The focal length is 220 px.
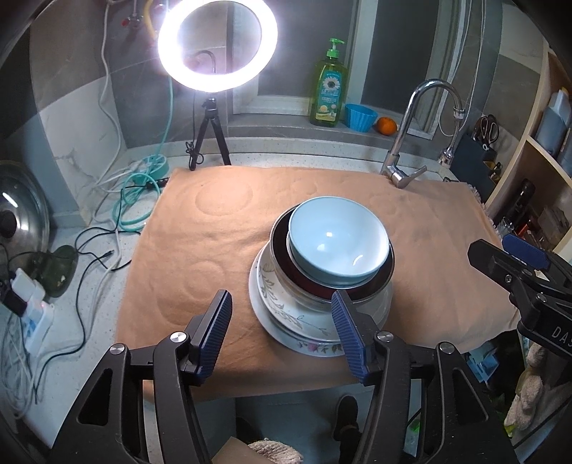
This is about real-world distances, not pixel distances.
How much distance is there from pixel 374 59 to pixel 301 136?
39.1 centimetres

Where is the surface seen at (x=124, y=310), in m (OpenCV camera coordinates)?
(-0.233, 0.109, 0.250)

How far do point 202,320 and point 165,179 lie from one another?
0.52 metres

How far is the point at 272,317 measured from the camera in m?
0.24

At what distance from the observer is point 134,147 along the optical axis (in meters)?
0.55

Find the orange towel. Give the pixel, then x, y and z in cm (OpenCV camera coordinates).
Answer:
(200, 250), at (-13.3, 2.1, 34.1)

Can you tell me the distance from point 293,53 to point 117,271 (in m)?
0.74

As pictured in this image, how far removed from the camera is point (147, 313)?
0.26m

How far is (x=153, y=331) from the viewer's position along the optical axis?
0.810ft

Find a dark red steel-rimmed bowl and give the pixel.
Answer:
(379,278)

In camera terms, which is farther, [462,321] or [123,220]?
[123,220]

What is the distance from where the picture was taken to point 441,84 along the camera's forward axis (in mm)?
313

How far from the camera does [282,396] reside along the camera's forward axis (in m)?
0.89

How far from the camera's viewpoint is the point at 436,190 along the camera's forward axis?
52.0 cm

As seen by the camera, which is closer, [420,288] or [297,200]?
[420,288]

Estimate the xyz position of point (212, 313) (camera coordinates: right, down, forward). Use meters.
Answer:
(-0.032, 0.035, 0.094)

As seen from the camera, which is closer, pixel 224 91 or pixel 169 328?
pixel 169 328

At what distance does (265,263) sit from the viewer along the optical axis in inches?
11.19

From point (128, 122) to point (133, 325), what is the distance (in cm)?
59.8
